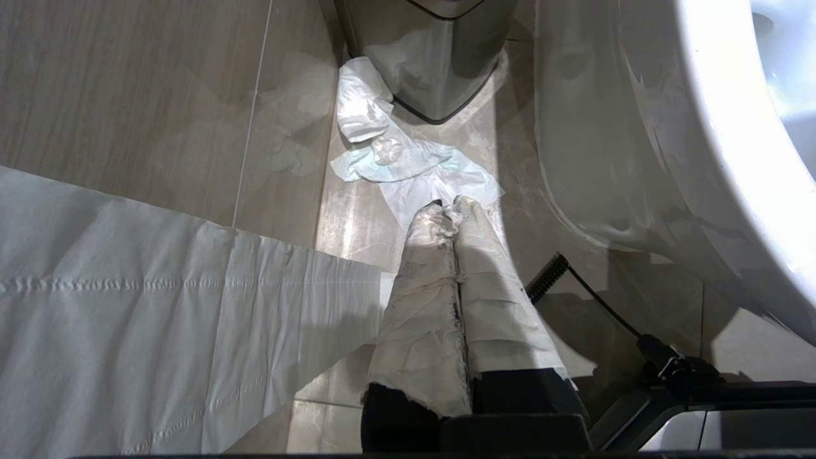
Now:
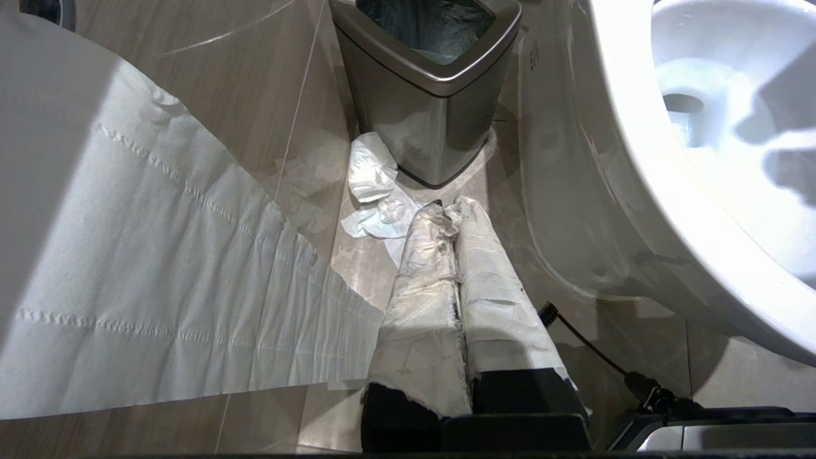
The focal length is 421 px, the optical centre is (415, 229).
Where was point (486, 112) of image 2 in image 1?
[498, 31]
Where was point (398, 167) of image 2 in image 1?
[393, 98]
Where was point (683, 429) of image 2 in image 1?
[706, 415]
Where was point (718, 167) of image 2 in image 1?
[784, 110]
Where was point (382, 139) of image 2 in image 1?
[375, 65]
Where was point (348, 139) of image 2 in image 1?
[335, 64]
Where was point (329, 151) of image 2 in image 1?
[314, 79]
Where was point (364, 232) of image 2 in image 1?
[357, 175]
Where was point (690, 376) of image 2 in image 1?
[702, 329]
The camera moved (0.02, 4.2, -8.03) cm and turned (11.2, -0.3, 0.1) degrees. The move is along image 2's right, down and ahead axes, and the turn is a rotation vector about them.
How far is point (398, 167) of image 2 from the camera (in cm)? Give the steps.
In image 1: (393, 98)
Lens distortion: small
Corrected for the turn = (393, 98) rotated by (-11.2, 0.3, -0.1) degrees = (396, 184)
Shift in y = 184 - 167 = 17 px
Pixels from centre = 184 - 229 = -45 px
Depth = (focal length * move down - pixels from centre * move ahead) / shift = (421 * 4.2 - (-45) * (-8.03)) / 17 = (1768.2 - 361.35) / 17 = 1406.85 / 17 = 82.8 cm
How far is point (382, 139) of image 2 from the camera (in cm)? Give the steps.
In image 1: (375, 65)
Lens distortion: small
Corrected for the turn = (375, 65) rotated by (-11.2, 0.3, -0.1) degrees = (379, 154)
Shift in y = 154 - 139 = 15 px
Pixels from centre = 154 - 229 = -75 px
Depth = (focal length * move down - pixels from centre * move ahead) / shift = (421 * 4.2 - (-75) * (-8.03)) / 15 = (1768.2 - 602.25) / 15 = 1165.95 / 15 = 77.7 cm
